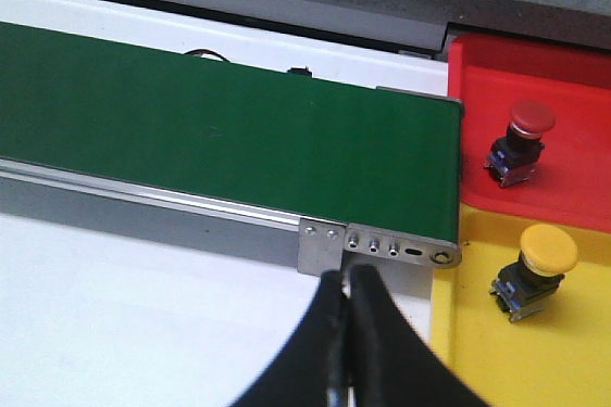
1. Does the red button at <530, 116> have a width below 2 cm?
no
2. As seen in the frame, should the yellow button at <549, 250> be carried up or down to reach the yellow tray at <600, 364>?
down
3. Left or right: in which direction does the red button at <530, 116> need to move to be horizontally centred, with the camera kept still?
left
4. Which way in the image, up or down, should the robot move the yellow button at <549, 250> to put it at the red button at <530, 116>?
up
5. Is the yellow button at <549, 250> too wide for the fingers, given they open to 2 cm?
yes
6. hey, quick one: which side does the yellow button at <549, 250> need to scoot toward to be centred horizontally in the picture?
left
